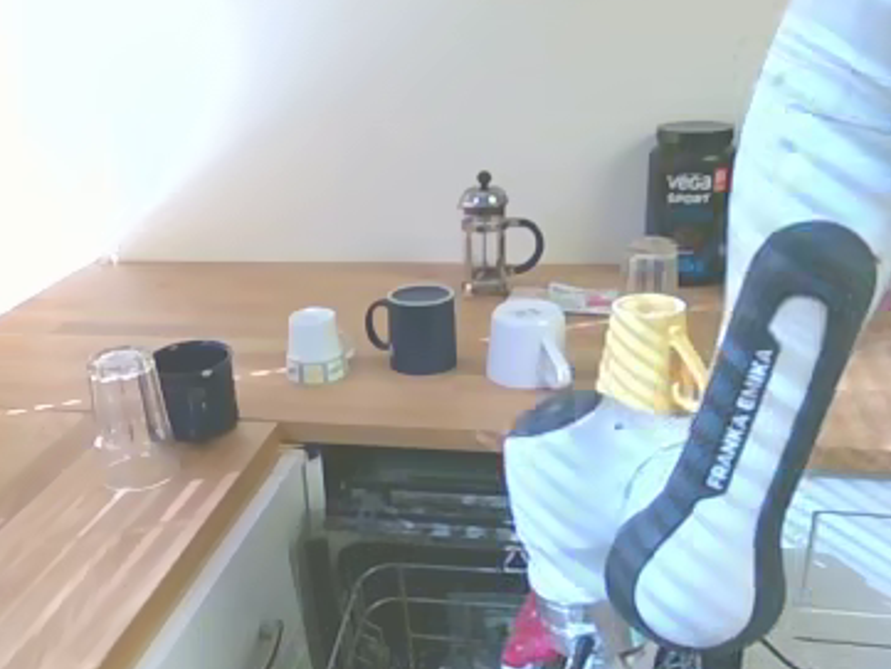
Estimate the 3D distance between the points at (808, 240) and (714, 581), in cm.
18.9
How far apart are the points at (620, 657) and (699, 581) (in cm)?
17.8
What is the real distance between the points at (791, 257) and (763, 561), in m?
0.165
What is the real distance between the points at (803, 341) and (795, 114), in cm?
11.9
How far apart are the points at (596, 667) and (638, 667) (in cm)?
7.4
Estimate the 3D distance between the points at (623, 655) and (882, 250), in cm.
33.7
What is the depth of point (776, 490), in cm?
52.5
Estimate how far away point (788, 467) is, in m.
0.521
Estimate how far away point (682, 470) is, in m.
0.544
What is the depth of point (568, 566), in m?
0.672
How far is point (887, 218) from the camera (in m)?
0.502
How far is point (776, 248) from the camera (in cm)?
50.5
